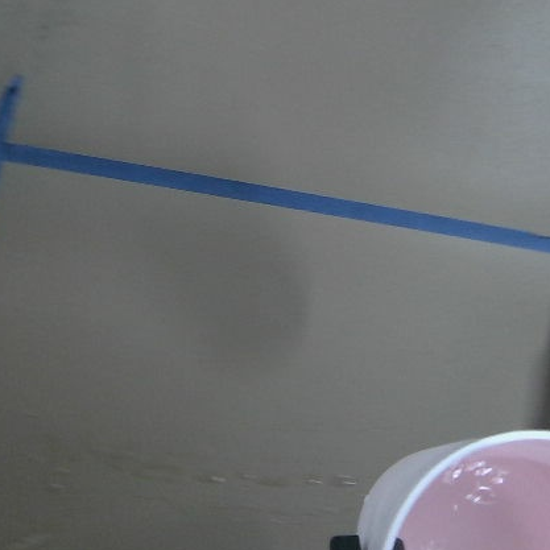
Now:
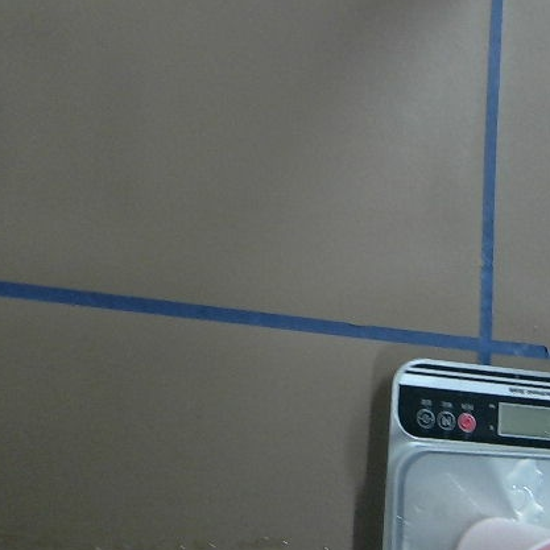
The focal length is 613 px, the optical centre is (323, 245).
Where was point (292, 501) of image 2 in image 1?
[285, 381]
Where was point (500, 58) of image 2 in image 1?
out of view
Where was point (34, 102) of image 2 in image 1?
out of view
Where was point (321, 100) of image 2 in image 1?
out of view
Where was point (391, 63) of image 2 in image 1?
out of view
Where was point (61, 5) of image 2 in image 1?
out of view
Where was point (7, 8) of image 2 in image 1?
out of view
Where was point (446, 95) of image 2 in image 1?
out of view
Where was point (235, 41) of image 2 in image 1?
out of view
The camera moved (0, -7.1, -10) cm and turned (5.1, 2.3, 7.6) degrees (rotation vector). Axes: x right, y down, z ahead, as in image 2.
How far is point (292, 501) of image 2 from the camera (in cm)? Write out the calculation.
In image 1: (285, 381)
Lens distortion: small
With the camera's turn undone = (285, 381) rotated by (-5.1, -2.3, -7.6) degrees = (282, 446)
Disparity in y = 446 - 501 = -55 px
Pixels from centre = 446 - 245 = 201 px
Depth = (focal length * move down - pixels from centre * move ahead) / disparity = (613 * (-7.1) - 201 * (-10)) / (-55) = (-4352.3 - (-2010)) / (-55) = -2342.3 / (-55) = 42.6 cm
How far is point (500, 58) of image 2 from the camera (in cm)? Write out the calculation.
In image 1: out of view, so can't triangulate
Depth: about 50.6 cm
